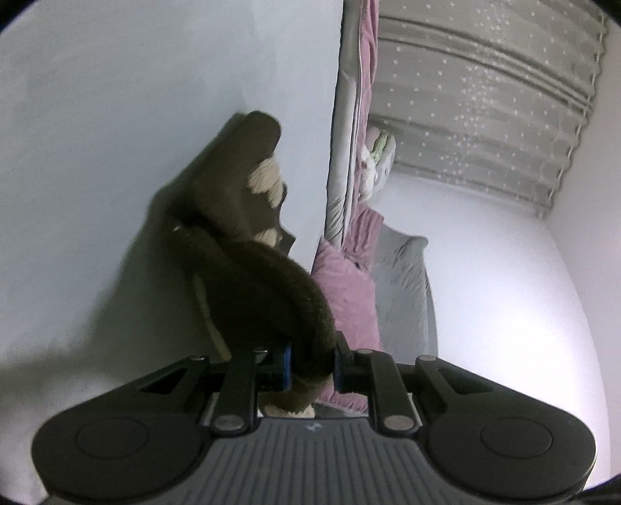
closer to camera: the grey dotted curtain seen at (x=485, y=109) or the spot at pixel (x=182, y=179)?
The spot at pixel (x=182, y=179)
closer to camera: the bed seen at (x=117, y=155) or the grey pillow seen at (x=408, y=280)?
The bed
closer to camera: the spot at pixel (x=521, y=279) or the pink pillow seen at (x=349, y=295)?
The pink pillow seen at (x=349, y=295)
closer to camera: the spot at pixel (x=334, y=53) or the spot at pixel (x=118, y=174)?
The spot at pixel (x=118, y=174)
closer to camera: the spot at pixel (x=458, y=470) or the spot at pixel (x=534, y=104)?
The spot at pixel (x=458, y=470)
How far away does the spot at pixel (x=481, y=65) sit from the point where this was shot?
About 154.9 cm
